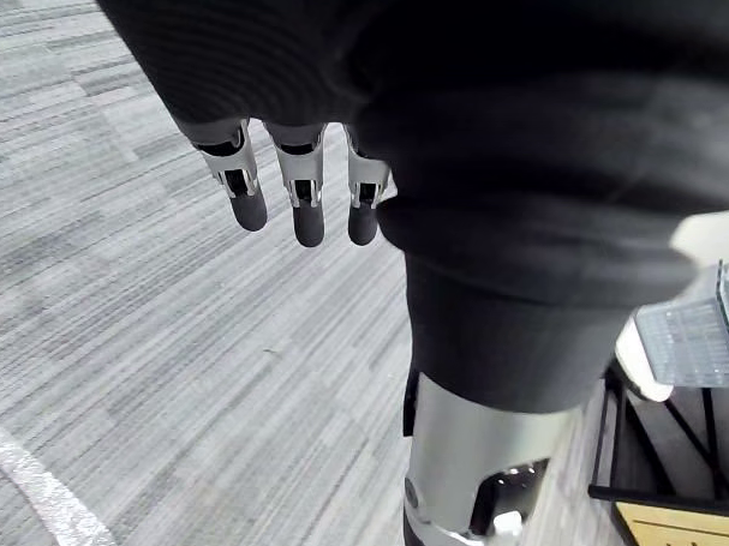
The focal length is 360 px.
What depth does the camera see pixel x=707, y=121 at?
4.4 cm.
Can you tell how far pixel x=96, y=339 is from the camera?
52.7 cm.
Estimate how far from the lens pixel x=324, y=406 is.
69.1 cm.
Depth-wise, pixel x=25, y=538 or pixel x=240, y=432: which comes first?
Pixel x=25, y=538.
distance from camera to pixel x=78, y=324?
52.2 cm.
